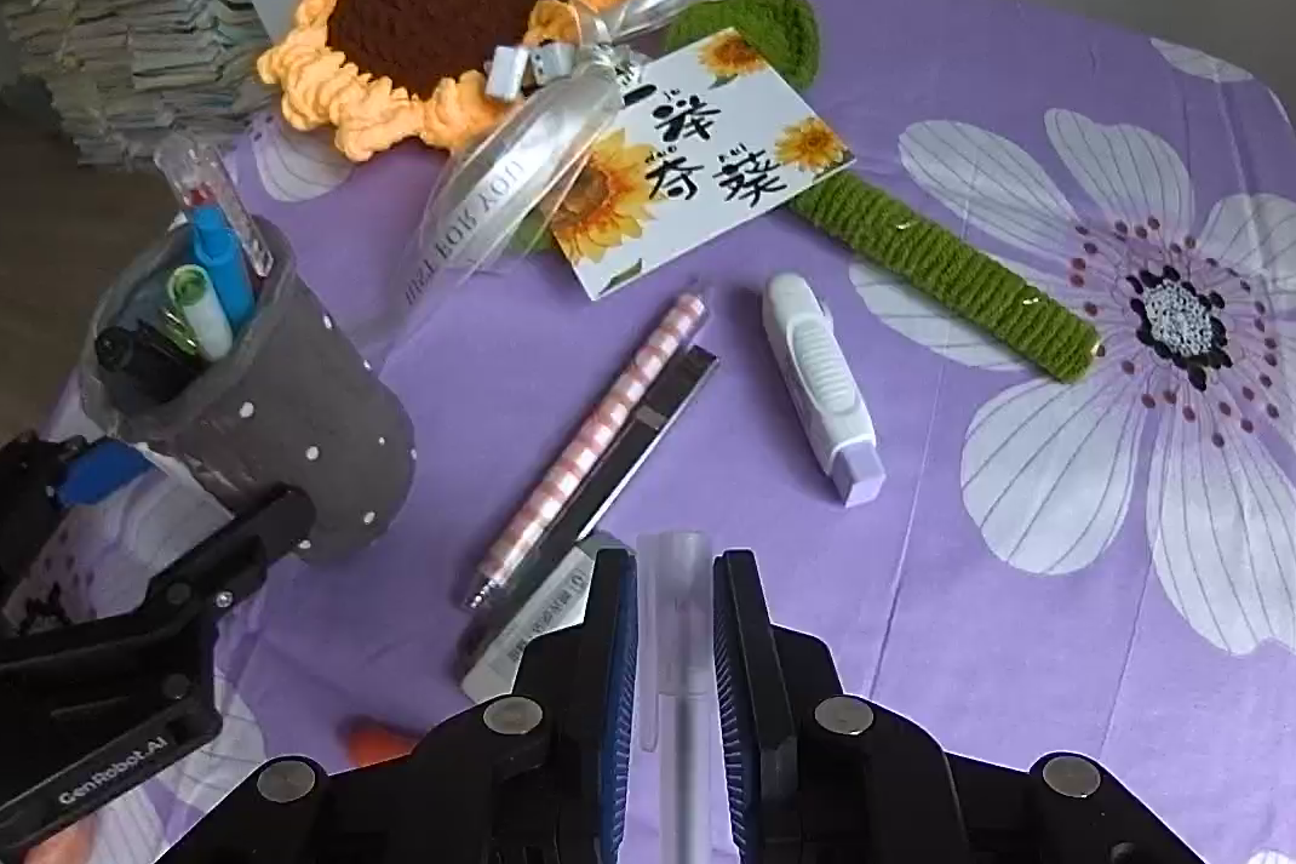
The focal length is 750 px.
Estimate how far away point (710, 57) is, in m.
0.28
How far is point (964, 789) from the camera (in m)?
0.07
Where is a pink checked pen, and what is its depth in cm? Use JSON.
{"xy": [675, 330], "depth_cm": 25.2}
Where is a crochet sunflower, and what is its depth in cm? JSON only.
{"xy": [391, 39], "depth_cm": 29.2}
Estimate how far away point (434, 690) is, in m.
0.20
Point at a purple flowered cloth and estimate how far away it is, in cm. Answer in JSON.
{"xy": [1139, 565], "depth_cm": 20.0}
